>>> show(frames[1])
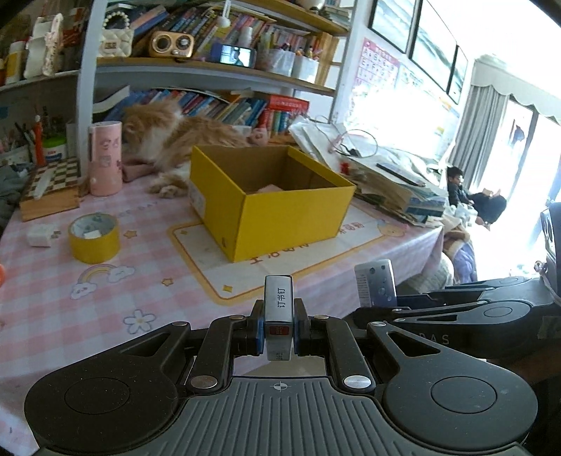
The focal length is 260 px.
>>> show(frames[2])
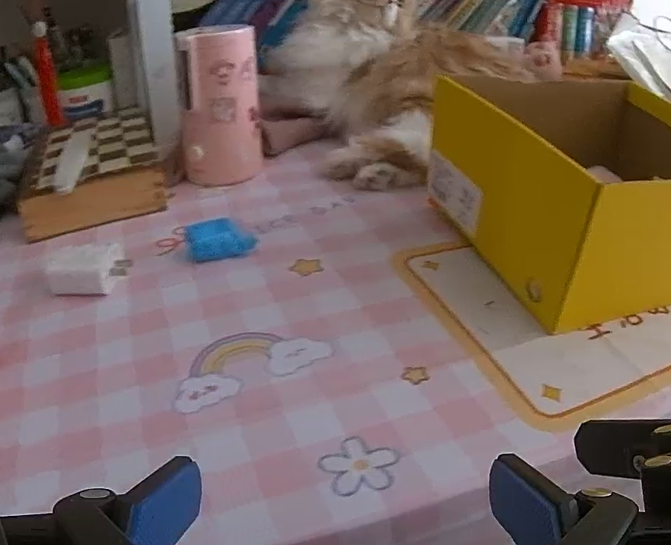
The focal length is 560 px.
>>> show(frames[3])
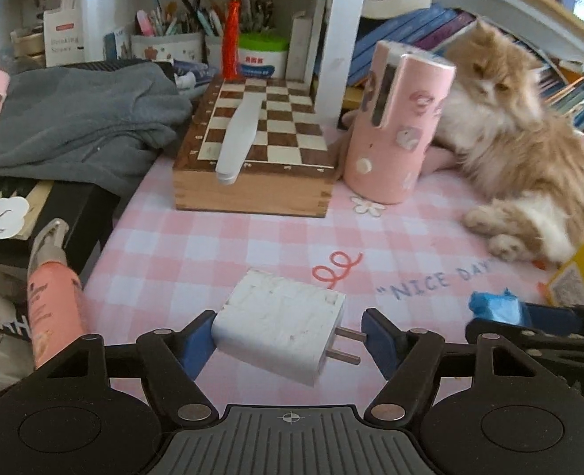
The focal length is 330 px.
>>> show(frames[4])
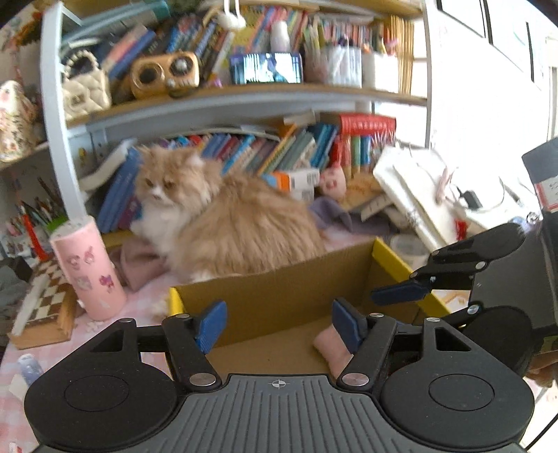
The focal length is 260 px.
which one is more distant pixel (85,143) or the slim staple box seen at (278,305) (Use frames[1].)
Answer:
Pixel (85,143)
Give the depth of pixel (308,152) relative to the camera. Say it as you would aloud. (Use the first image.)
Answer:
Seventy-eight centimetres
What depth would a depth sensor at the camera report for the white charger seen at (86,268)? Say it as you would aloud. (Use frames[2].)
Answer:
Thirty-nine centimetres
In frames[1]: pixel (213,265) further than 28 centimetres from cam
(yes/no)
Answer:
Yes
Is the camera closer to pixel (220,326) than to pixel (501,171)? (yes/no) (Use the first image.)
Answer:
Yes
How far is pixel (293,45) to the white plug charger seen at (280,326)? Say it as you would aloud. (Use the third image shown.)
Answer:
Forty-six centimetres
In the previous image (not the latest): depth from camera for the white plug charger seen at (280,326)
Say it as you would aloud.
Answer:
Thirteen centimetres
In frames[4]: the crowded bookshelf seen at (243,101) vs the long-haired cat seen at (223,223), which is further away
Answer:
The crowded bookshelf
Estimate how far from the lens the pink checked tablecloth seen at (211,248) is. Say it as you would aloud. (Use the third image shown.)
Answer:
Twenty-seven centimetres
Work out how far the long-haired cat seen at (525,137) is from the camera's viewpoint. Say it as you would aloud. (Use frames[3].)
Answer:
Thirty-five centimetres
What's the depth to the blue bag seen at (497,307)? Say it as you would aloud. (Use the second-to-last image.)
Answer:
Seventeen centimetres
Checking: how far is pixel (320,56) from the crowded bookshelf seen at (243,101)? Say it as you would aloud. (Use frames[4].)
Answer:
Twenty-one centimetres
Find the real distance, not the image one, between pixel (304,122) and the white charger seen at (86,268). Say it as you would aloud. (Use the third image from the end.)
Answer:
Thirty-five centimetres
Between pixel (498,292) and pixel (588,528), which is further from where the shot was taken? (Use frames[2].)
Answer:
Pixel (498,292)
